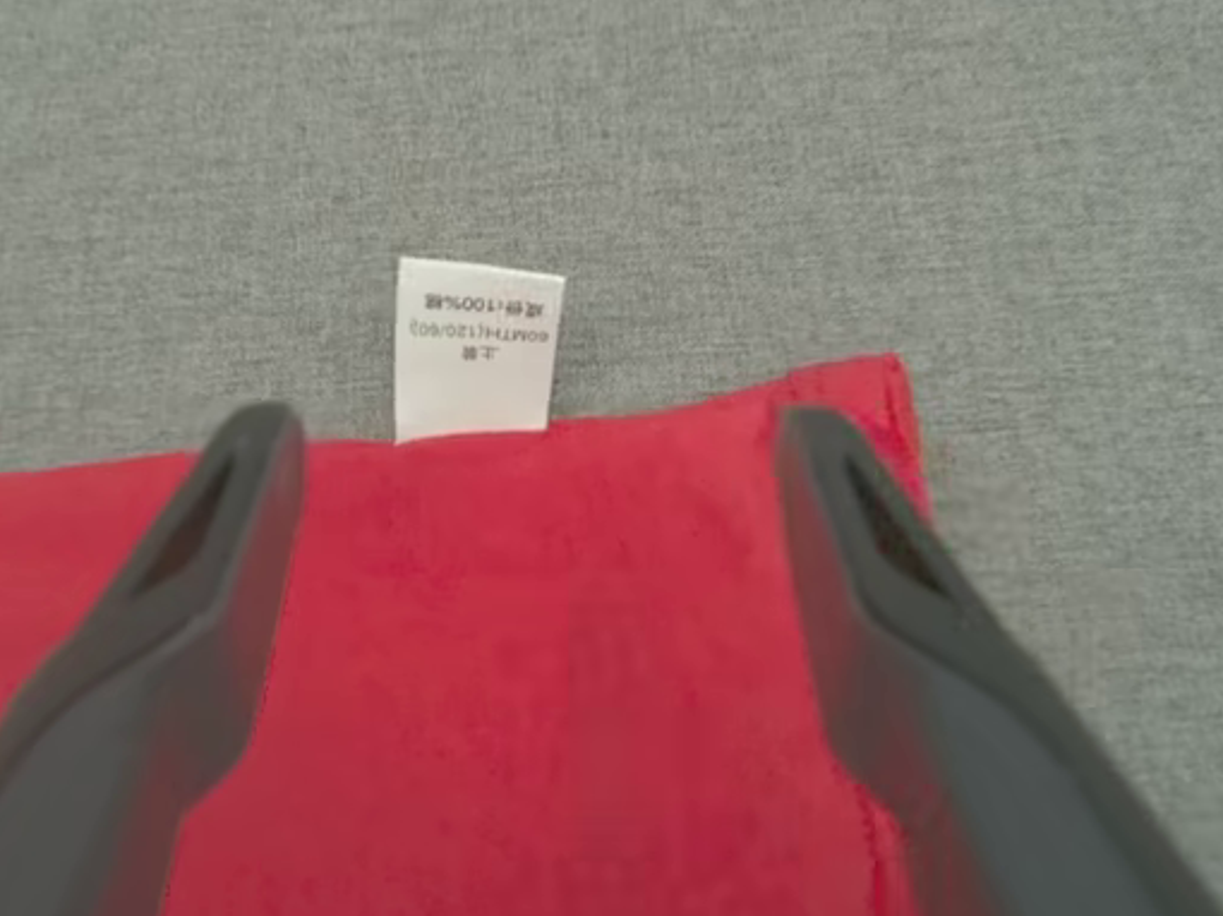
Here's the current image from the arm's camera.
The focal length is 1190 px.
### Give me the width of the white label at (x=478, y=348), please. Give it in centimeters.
2.7 centimeters.

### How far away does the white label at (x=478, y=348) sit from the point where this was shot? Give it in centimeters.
19.4 centimeters.

